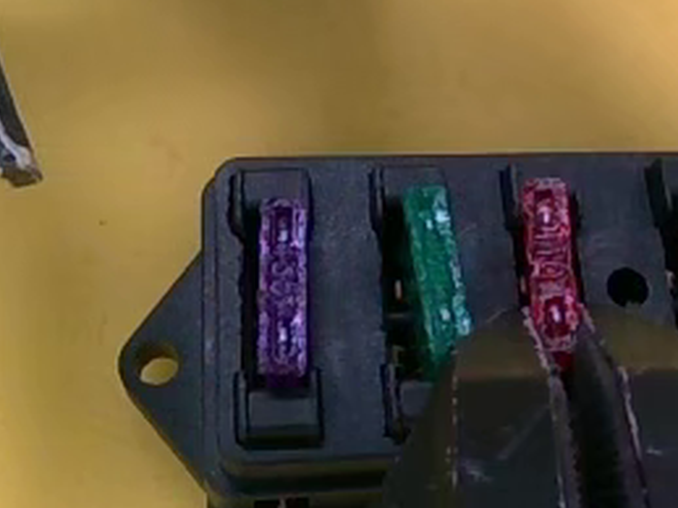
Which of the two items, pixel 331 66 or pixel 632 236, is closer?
pixel 632 236

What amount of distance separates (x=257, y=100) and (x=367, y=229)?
0.145 feet

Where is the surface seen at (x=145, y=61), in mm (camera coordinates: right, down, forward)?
(-28, -28, 152)

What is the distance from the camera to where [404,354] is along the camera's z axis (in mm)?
110

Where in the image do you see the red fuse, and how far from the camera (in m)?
(545,257), 0.110 m

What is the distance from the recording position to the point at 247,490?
10.9 cm

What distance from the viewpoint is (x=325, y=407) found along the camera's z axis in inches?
4.19

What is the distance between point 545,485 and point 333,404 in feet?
0.139

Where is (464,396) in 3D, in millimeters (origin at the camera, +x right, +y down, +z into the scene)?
(9, 11, 77)

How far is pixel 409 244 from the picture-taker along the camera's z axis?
110mm

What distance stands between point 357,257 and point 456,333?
14mm

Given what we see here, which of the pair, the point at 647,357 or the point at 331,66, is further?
the point at 331,66

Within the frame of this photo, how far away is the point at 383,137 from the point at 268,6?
28 millimetres

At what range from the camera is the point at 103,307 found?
138 millimetres

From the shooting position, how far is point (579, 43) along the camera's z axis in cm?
15.7

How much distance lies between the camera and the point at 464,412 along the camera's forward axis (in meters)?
0.074

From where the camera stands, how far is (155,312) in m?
0.130

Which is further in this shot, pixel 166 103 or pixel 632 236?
pixel 166 103
